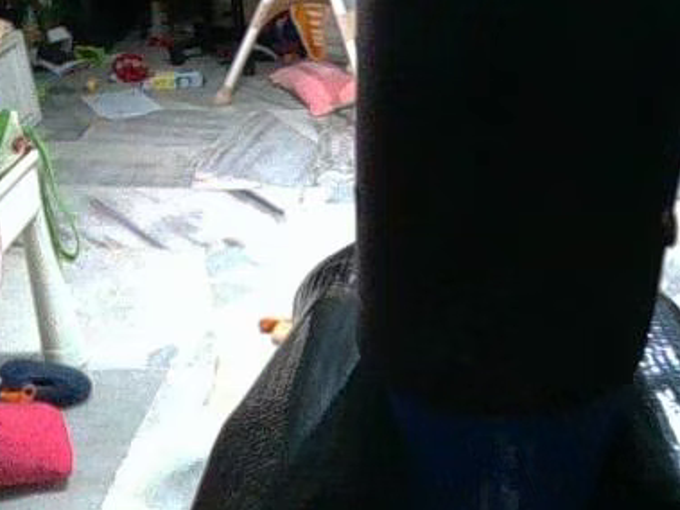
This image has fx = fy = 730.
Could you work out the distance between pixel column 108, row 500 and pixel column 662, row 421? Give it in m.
About 1.116m.

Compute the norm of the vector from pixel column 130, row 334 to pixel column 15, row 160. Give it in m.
About 0.429m.

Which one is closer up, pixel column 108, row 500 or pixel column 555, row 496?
Pixel column 555, row 496.

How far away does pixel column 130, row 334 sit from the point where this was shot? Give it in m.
About 1.385m.

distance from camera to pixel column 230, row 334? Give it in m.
About 1.375m.

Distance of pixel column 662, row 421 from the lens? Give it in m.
About 0.060m.

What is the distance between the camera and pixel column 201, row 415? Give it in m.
About 1.202m.

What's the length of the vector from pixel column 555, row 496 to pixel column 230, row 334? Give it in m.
About 1.335m.

